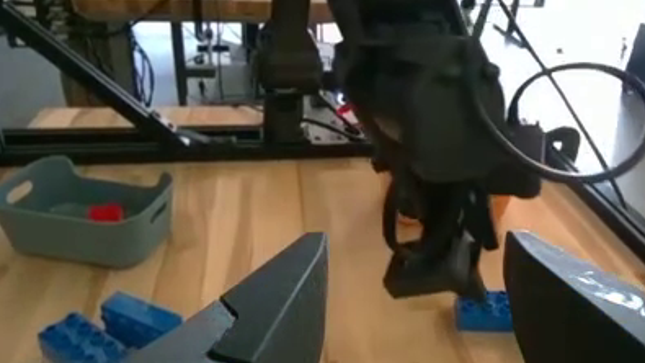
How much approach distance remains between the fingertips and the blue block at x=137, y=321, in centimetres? 23.6
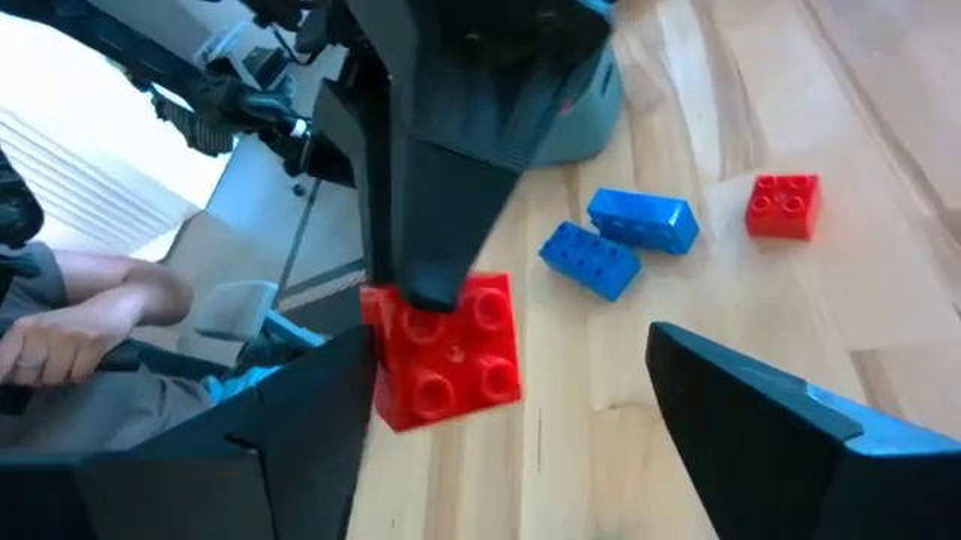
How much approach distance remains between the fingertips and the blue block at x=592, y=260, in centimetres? 20.2
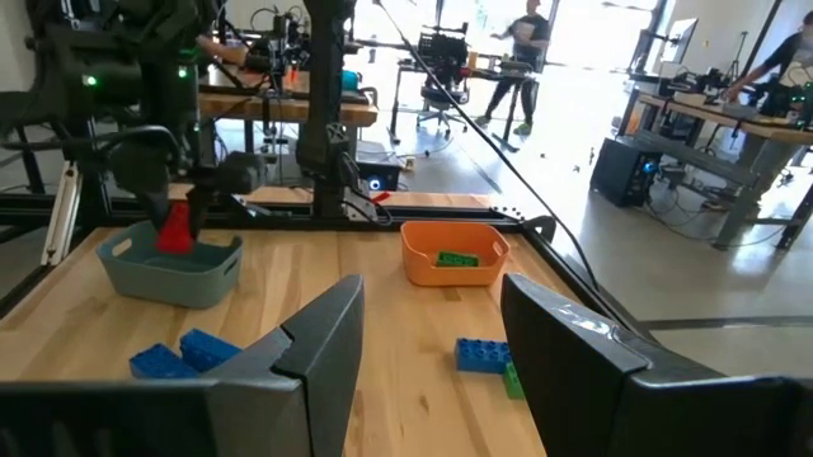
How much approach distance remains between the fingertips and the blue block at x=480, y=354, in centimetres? 28.4
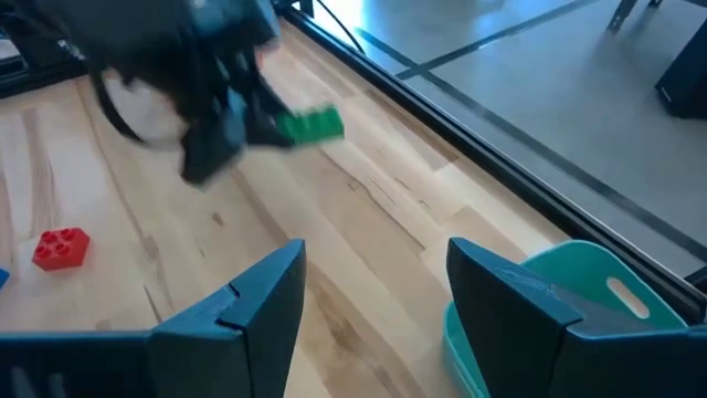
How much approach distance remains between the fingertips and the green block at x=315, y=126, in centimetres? 26.0
